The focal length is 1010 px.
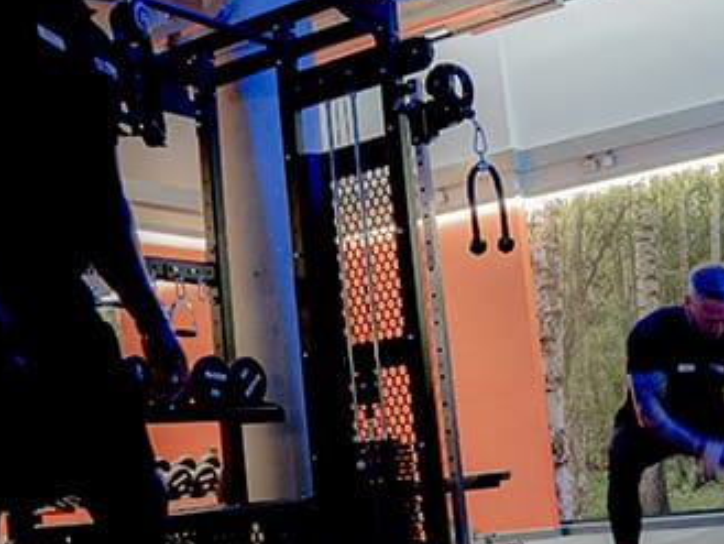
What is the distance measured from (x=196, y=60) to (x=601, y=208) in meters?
4.34

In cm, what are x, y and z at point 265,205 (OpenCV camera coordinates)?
(-44, -30, 488)

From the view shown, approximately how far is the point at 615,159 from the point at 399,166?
409cm

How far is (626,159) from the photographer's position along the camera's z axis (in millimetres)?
7595

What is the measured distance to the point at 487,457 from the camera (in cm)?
817

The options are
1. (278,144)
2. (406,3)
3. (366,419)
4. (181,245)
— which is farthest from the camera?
(181,245)

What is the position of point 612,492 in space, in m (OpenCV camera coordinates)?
(0.96, 0.84, 3.74)

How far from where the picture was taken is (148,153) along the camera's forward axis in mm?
8101

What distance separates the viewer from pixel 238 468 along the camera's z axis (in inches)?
171

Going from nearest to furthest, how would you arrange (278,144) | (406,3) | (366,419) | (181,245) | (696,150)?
(366,419) → (278,144) → (406,3) → (696,150) → (181,245)

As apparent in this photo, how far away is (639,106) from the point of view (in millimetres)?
7619

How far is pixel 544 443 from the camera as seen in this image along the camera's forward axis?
7854mm

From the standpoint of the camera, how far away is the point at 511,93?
26.9 feet

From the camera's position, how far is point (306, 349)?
424cm

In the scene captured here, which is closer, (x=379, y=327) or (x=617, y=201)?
(x=379, y=327)

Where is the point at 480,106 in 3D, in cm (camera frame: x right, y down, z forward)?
(98, -133, 829)

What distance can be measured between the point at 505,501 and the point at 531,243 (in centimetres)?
209

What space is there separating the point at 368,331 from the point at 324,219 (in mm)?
508

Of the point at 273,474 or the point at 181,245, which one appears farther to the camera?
the point at 181,245

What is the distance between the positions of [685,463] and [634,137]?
8.18ft

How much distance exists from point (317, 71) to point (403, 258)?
87cm

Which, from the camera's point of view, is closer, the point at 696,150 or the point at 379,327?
the point at 379,327

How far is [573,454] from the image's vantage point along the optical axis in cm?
779
